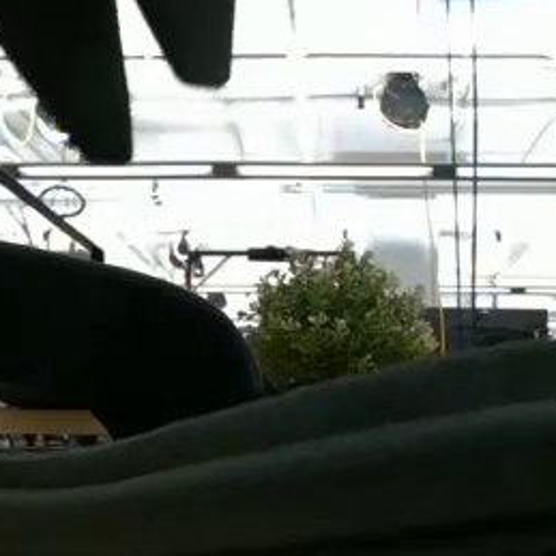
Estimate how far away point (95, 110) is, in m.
0.159
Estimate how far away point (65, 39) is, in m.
0.158
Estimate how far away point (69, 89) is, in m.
0.155
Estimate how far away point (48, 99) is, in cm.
15.7
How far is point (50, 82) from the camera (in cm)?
15.4
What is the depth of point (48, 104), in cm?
15.8
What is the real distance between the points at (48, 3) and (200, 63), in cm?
5.3
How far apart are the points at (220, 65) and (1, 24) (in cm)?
5.6
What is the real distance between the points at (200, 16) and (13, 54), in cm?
5.3
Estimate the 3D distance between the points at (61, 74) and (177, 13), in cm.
4.2
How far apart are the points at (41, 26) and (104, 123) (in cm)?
2.4
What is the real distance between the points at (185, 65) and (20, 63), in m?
0.051
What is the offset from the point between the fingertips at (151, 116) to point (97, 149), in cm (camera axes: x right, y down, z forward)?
-1.4, 0.4, 0.9
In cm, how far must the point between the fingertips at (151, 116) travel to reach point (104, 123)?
1.8
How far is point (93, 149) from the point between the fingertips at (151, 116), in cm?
1.8
